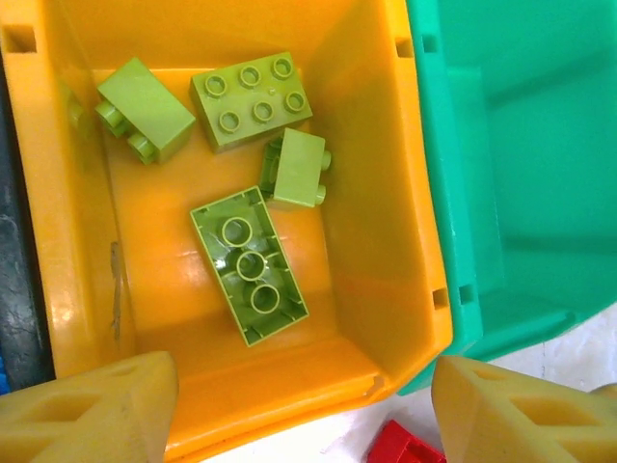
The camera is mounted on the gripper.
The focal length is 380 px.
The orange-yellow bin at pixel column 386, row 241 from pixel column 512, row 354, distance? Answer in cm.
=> That's roughly 16.7 centimeters.
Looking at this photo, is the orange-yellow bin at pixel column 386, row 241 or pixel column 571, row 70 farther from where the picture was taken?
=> Pixel column 571, row 70 is farther.
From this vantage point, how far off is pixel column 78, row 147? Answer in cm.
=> Looks like 10.9 centimeters.
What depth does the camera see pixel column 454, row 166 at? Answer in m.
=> The camera is 0.135 meters from pixel column 454, row 166.
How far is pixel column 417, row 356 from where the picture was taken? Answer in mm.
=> Roughly 143 millimeters.
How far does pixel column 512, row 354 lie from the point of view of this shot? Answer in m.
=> Roughly 0.251 meters.
